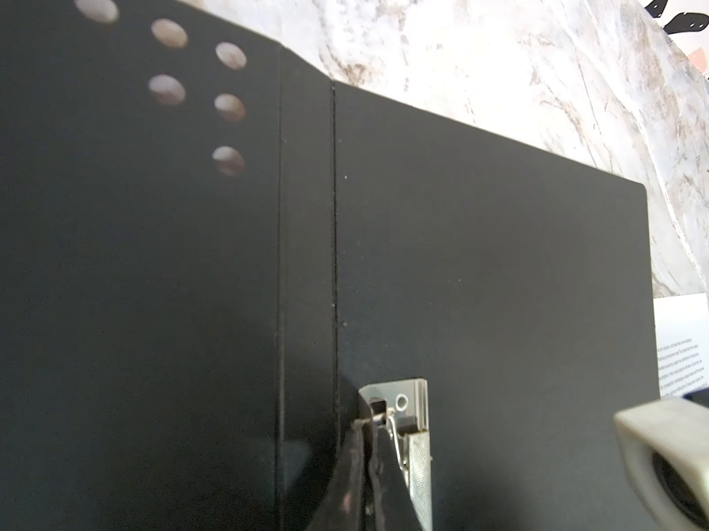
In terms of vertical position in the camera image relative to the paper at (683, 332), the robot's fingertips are further down.
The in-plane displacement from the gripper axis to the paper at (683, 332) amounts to 267 millimeters to the right and 61 millimeters down.
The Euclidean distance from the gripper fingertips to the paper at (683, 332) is 307 millimeters.
